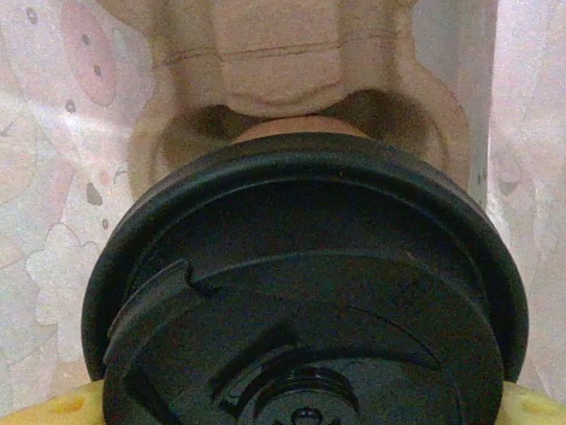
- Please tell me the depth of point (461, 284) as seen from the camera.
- 7.1 cm
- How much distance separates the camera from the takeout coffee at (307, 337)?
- 7.1 cm
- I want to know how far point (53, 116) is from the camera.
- 12.4 cm
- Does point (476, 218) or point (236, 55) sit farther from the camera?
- point (236, 55)
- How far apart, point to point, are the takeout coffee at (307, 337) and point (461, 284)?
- 2.5 cm
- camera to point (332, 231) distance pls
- 6.9 cm
